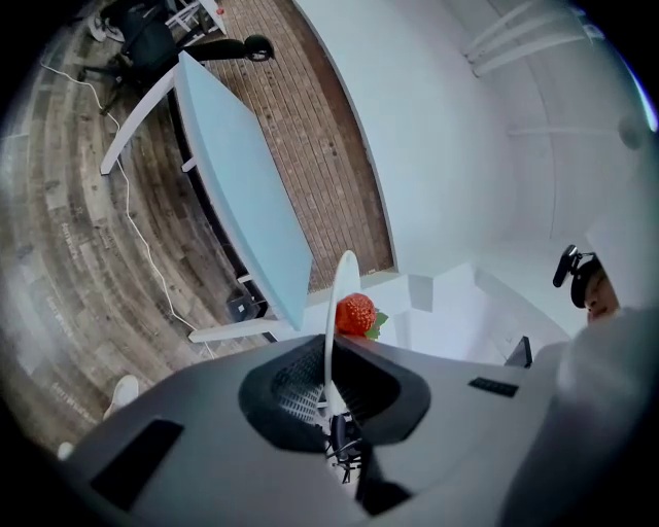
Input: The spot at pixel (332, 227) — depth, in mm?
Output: Somewhere near 1194 millimeters.
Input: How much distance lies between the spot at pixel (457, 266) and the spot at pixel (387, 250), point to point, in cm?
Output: ~59.5 centimeters
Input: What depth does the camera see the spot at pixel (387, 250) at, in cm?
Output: Around 130.2 centimeters.
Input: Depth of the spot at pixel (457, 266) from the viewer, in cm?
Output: Maybe 103.2 centimeters.
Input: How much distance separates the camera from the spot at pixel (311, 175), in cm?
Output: Approximately 102.3 centimeters.
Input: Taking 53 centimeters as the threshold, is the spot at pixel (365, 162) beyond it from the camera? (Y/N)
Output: Y.
